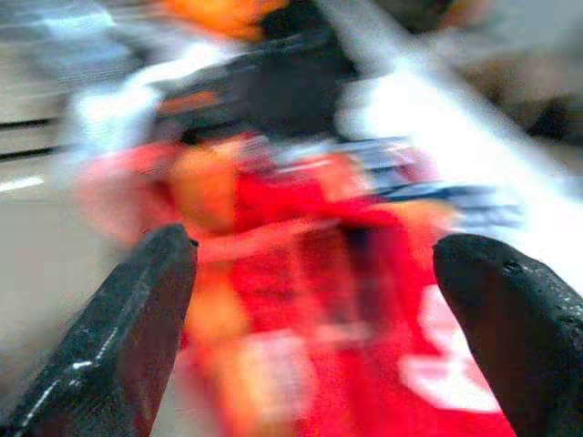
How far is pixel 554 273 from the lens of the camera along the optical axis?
7.3cm

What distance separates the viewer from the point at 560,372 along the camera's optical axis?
64 millimetres

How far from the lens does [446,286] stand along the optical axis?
0.325 feet

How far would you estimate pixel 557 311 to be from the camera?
64 millimetres

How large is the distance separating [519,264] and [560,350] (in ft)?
0.058

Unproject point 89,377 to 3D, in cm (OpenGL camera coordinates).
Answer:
(-3.0, -2.4, -5.5)

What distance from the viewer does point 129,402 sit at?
0.063m

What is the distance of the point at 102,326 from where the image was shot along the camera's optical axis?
0.060 m

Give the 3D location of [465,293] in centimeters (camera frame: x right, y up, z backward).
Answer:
(4.3, -1.9, -9.0)

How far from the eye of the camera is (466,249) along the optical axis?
0.087m

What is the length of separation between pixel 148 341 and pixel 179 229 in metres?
0.034

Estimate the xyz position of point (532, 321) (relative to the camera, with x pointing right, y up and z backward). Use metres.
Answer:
(0.045, -0.020, -0.068)

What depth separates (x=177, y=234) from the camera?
93 millimetres

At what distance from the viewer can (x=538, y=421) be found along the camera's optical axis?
6.9 centimetres
